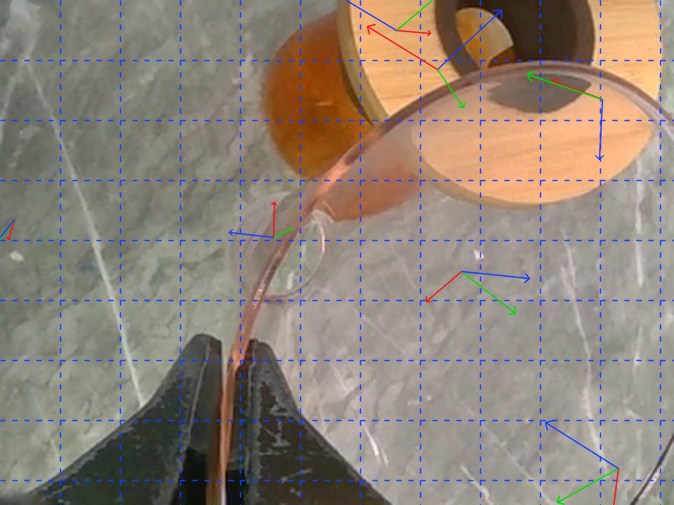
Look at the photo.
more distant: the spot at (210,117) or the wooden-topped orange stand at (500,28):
spot at (210,117)
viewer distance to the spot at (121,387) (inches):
14.2
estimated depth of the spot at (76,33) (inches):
14.5
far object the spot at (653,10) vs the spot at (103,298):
spot at (103,298)
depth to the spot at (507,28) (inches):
12.3
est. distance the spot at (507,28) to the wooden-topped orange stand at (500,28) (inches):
0.1
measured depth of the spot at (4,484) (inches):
13.3
